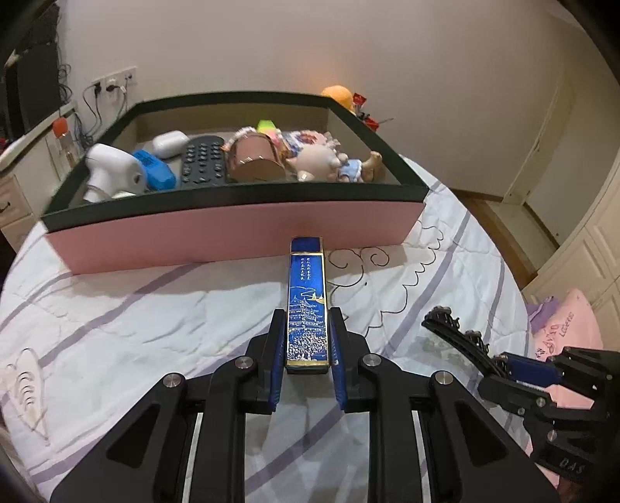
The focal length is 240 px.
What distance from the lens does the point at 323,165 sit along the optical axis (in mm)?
193

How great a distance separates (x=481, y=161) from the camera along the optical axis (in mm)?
1586

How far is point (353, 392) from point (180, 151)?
26.9 cm

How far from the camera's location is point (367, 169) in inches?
8.25

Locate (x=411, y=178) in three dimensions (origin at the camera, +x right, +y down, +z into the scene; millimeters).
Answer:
(86, -61, 172)

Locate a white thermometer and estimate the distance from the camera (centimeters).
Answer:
(112, 170), 13.6 centimeters

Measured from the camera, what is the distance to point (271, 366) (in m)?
0.080

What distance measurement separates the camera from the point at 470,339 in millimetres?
116

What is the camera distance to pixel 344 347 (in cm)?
9.1

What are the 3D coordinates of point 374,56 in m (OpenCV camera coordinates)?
(0.351, -0.987, 0.841)

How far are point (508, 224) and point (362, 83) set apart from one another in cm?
216.5

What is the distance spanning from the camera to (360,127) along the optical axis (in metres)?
0.231

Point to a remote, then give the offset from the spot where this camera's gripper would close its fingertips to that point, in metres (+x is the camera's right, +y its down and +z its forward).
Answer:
(203, 162), offset (-0.091, -0.119, 0.062)

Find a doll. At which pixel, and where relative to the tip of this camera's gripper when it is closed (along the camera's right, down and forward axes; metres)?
[321,158], offset (0.015, -0.117, 0.062)

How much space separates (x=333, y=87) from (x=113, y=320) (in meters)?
1.079

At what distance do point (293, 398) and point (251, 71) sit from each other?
114.6 centimetres

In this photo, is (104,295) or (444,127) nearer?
(104,295)

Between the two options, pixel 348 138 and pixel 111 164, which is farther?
pixel 348 138

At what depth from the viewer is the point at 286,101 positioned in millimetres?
281

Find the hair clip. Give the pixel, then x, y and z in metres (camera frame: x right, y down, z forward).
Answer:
(457, 336), at (0.093, 0.050, 0.117)

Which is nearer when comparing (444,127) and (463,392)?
(463,392)

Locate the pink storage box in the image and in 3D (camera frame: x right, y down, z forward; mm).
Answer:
(232, 236), at (-44, -11, 142)
